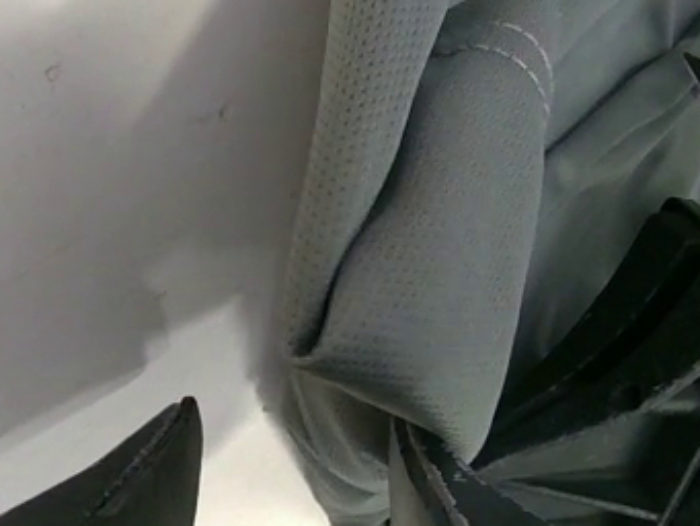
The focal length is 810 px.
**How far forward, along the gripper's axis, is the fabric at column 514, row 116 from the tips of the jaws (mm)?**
50 millimetres

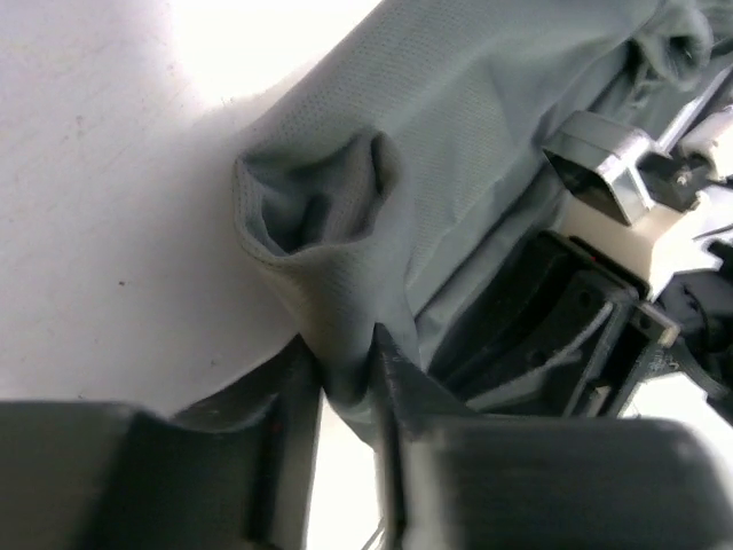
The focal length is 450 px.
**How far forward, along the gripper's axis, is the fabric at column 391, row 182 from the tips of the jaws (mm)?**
20 millimetres

